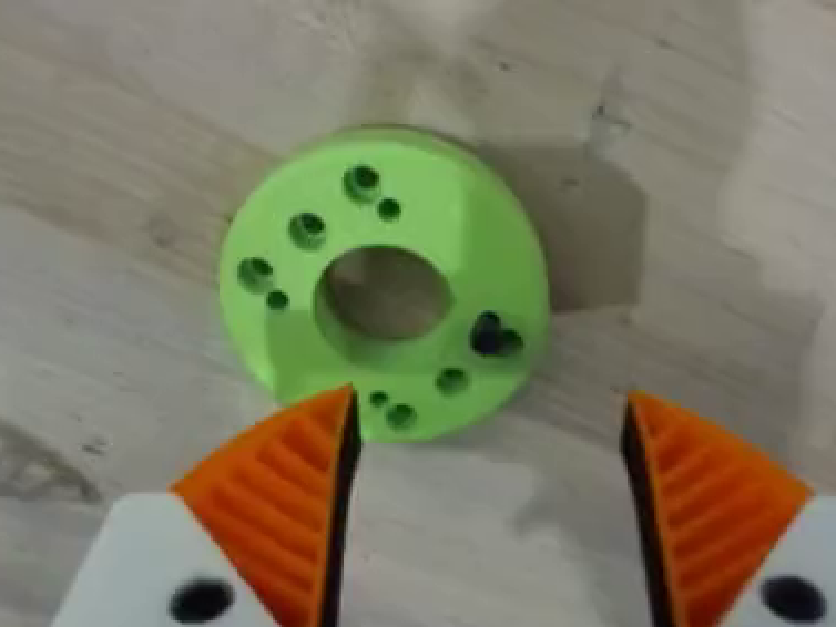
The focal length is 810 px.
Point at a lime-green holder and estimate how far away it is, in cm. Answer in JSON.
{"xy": [386, 187], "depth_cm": 20.0}
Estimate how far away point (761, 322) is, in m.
0.240
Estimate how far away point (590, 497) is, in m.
0.274
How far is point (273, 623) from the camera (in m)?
0.111
